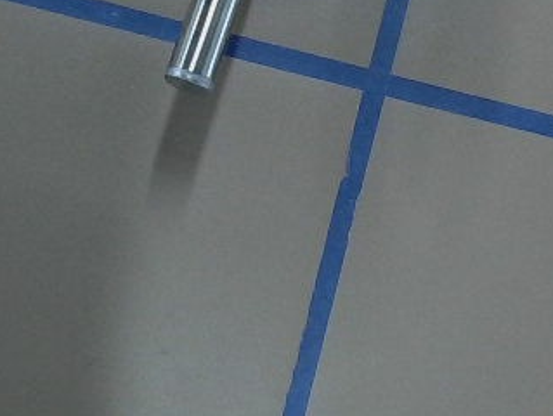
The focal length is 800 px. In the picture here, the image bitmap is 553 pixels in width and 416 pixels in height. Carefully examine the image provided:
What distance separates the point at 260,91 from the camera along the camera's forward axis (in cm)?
35.1

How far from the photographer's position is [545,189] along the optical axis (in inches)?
14.28

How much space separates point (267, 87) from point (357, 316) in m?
0.109

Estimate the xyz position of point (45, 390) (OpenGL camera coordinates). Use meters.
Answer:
(-0.100, -0.079, -0.346)

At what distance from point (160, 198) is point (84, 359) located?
7.8cm

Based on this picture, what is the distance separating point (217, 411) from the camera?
0.353 m

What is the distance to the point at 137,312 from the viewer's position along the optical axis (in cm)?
34.8

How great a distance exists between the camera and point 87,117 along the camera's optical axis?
0.344 metres

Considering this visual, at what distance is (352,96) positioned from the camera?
1.162ft

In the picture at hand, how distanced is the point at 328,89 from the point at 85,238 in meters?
0.125

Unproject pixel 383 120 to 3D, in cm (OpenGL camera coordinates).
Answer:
(4.7, 3.9, -35.6)

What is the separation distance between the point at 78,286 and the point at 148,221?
4.1 cm

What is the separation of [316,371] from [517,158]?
5.13 inches

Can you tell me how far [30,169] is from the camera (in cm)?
34.3

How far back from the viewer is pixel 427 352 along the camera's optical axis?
360 millimetres

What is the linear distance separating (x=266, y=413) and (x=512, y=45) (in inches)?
7.72

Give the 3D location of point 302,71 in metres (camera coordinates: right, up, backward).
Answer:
(0.011, 0.060, -0.352)

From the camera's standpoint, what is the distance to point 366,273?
14.05 inches
